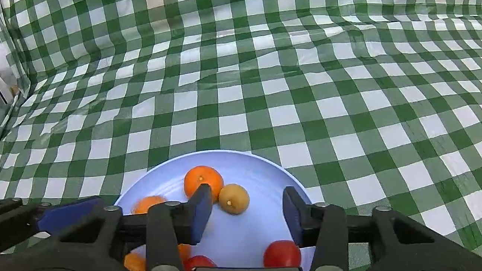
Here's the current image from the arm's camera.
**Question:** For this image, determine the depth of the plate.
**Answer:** about 254 millimetres

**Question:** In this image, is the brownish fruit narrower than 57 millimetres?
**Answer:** yes

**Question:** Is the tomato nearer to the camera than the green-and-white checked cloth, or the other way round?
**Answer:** the tomato

